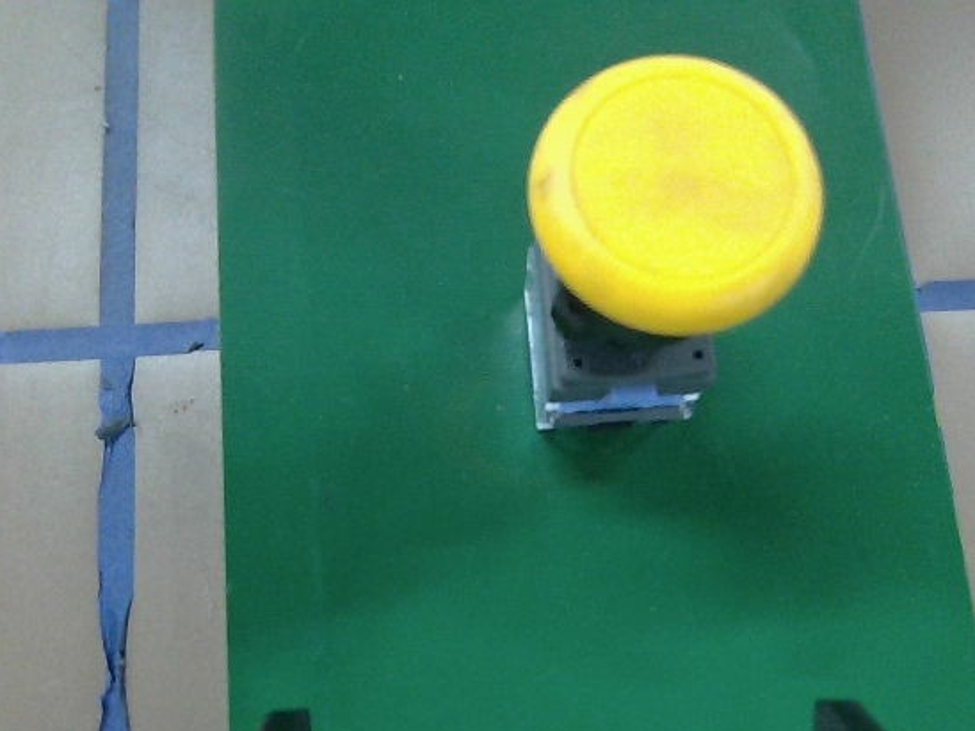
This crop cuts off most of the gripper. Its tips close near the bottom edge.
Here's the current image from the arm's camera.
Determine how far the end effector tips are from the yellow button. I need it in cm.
about 9.9 cm
